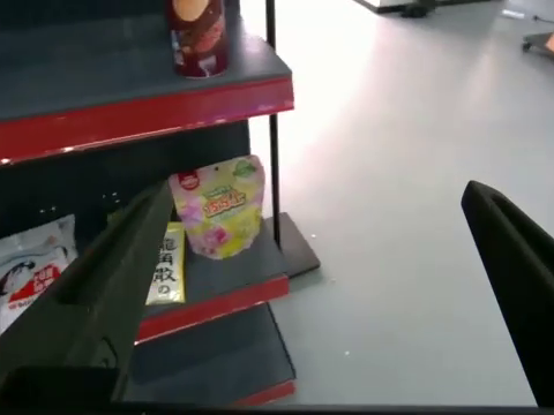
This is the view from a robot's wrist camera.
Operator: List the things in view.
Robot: In view are dark shelves with red edges, a reddish-brown can, a pink and yellow snack bag, a yellow packet, a white and red packet, a pale floor and two black gripper fingers.
Operator: How far from the camera would you say the maroon cylindrical can at <199, 28> is? [inches] No need to be exact. Digits only.
Robot: 16
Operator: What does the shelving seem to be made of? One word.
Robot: Metal
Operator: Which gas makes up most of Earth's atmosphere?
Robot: Nitrogen makes up most of Earth's atmosphere.
Operator: Camera-to-red-edged dark metal shelf at <91, 121> range? [inches] No need to be exact. Digits only.
Robot: 16
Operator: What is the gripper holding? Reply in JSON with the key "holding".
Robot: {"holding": null}
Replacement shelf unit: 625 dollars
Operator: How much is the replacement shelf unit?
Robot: The replacement shelf unit costs 625 dollars.
